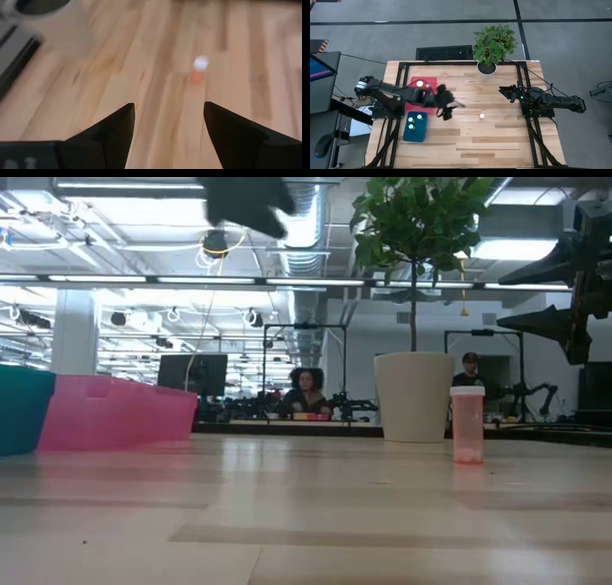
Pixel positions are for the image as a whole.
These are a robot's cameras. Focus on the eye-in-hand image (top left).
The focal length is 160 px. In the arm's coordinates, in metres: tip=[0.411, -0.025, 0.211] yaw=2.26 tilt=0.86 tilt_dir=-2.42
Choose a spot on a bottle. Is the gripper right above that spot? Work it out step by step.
Bottle: pixel (199, 68)
Going straight down, the gripper lands at: (165, 147)
Gap right in the picture ≈ 0.075 m
Gap up in the picture ≈ 0.146 m
Picture right, in the arm's axes = (cos(yaw), sin(yaw)) = (cos(2.26), sin(2.26)) = (-0.636, 0.772)
Picture up, in the arm's axes = (-sin(yaw), cos(yaw)) = (-0.772, -0.636)
Move = gap right × picture right + gap up × picture up = 0.075 × (-0.636, 0.772) + 0.146 × (-0.772, -0.636) = (-0.160, -0.035) m
New position = tip + move = (0.411, -0.025) + (-0.160, -0.035) = (0.251, -0.060) m
Length of the move = √((-0.160)² + (-0.035)²) = 0.164 m
Lined up (within 0.02 m)? 0.164 ≥ 0.02, so no
